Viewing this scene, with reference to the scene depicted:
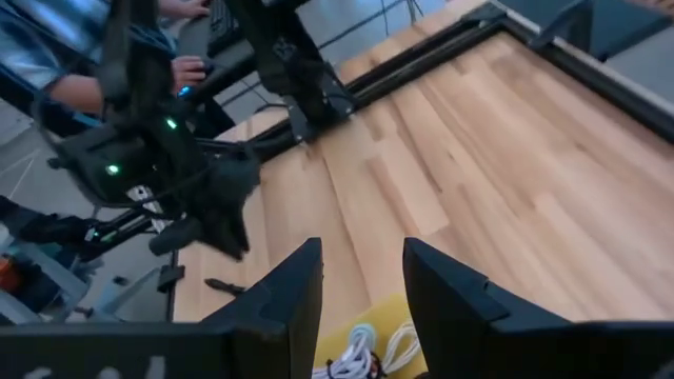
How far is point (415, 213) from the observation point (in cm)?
47.6

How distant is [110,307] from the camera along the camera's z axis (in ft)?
5.69

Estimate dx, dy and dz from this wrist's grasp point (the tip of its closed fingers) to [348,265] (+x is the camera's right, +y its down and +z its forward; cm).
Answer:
(1.0, 8.4, 36.5)

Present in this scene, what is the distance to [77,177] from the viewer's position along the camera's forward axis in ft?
1.06

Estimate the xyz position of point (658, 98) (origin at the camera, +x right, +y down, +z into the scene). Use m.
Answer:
(0.393, -0.113, 0.406)

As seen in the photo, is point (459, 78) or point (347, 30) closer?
point (459, 78)

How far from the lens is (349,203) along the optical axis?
0.54 m

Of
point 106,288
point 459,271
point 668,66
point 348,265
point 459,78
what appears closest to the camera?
point 459,271

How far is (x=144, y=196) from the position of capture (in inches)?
14.25

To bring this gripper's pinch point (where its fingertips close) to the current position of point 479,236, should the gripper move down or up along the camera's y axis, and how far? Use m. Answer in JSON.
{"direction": "down", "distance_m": 0.036}

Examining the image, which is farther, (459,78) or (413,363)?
(459,78)

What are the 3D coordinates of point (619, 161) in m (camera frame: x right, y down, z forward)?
(0.339, -0.036, 0.397)

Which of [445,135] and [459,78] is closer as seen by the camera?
[445,135]

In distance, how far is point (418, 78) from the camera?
637mm

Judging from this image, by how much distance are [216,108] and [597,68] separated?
107.7 centimetres

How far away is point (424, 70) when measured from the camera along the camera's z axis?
0.64 metres

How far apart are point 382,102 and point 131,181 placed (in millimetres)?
450

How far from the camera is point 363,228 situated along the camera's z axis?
49.8 cm

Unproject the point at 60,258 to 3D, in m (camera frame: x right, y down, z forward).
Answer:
(-1.113, 0.270, 1.372)

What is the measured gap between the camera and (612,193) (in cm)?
38.1

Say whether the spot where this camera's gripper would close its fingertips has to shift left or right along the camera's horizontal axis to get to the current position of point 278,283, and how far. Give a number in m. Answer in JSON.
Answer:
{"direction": "left", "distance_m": 0.022}

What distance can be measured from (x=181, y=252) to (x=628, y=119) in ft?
2.38

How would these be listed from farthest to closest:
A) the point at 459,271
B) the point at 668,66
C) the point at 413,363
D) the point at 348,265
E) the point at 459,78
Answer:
the point at 668,66 > the point at 459,78 > the point at 348,265 > the point at 413,363 > the point at 459,271

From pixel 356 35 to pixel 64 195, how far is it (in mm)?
2843

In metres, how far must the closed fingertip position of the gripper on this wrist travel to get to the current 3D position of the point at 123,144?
0.33

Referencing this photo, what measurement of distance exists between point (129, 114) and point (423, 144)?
0.40 metres

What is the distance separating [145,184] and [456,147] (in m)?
0.42
